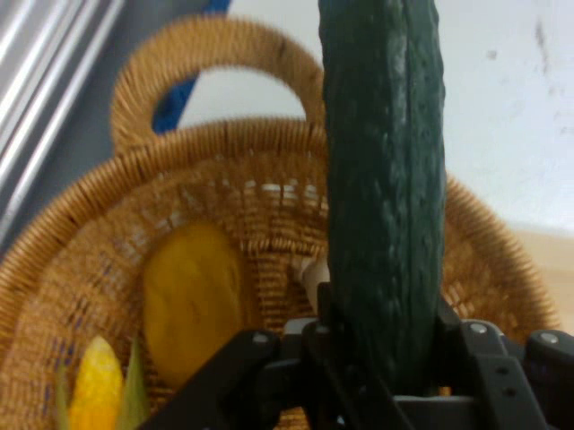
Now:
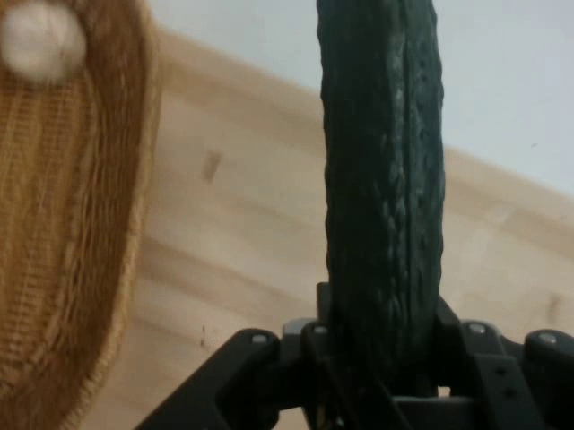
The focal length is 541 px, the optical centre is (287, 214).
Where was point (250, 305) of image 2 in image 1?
out of view
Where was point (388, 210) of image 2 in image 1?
moved
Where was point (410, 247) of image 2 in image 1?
moved
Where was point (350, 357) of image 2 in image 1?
on the gripper
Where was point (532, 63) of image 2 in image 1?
out of view
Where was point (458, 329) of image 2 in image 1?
on the gripper
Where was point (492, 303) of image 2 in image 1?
out of view
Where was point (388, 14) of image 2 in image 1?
moved
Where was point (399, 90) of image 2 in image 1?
moved
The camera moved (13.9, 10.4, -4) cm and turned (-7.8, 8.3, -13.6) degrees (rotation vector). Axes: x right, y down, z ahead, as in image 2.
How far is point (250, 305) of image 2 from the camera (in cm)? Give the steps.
In image 1: out of view, so can't triangulate
Depth by eye: about 35.4 cm
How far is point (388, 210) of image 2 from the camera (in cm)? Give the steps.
In image 1: it moved, so can't triangulate
Depth by eye: about 13.1 cm
